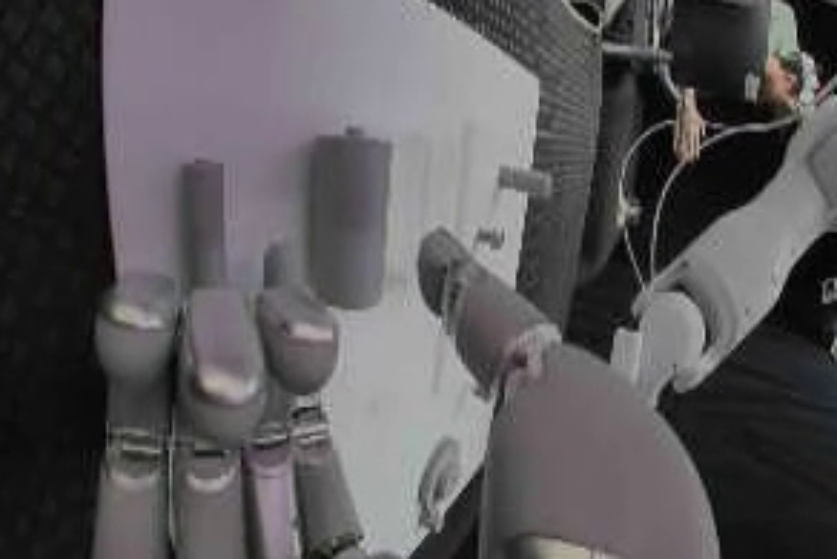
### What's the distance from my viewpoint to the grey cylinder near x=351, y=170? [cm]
The depth of the grey cylinder near x=351, y=170 is 14.6 centimeters.

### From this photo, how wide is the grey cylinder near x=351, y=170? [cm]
To grasp the grey cylinder near x=351, y=170, the gripper must open about 3.2 centimeters.

